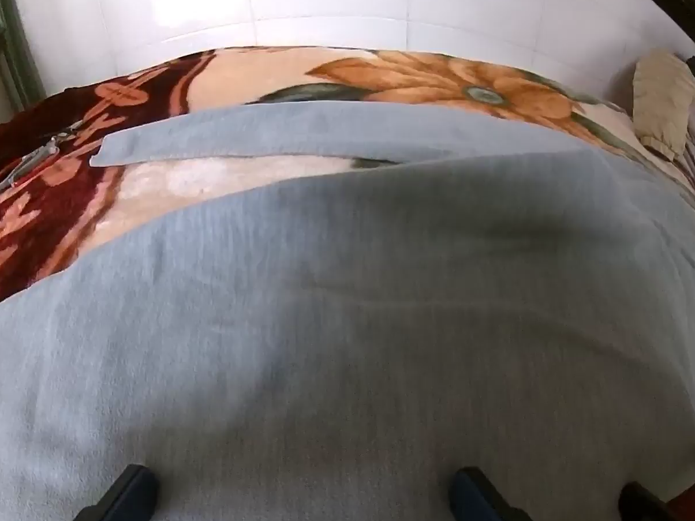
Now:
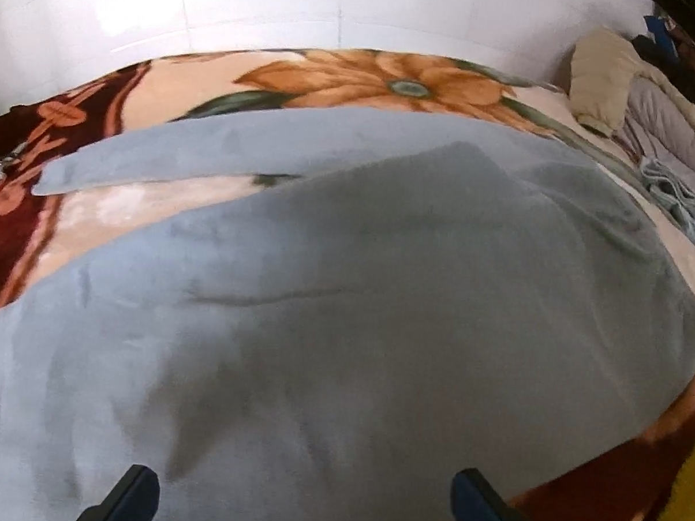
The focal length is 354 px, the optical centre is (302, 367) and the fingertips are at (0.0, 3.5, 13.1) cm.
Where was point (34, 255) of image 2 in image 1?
[90, 224]
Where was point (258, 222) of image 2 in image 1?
[380, 202]
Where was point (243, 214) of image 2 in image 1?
[357, 191]
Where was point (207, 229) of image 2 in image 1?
[318, 203]
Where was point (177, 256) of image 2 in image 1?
[278, 230]
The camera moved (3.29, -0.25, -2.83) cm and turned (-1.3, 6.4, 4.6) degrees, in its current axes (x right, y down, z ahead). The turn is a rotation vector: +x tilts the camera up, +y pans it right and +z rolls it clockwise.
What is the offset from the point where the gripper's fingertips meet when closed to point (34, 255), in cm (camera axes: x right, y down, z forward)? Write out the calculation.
Match in image 1: (90, 224)
Lens distortion: too large to triangulate
Depth by eye ≈ 19.0 cm
Right of the camera ≈ -19.2 cm
Down from the camera ≈ -8.0 cm
From the fingertips = (right, down, depth) - fingertips = (-19.2, -8.0, 19.0) - (0.0, 3.5, 13.1) = (-19.2, -11.5, 5.9) cm
Would closing now pinch that exact spot? no
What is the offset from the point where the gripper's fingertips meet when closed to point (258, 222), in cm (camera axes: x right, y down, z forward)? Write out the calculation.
Match in image 1: (380, 202)
Lens distortion: too large to triangulate
Depth by eye ≈ 16.2 cm
Right of the camera ≈ -2.2 cm
Down from the camera ≈ -7.1 cm
From the fingertips = (right, down, depth) - fingertips = (-2.2, -7.1, 16.2) - (0.0, 3.5, 13.1) = (-2.2, -10.6, 3.1) cm
Would closing now pinch that exact spot? no
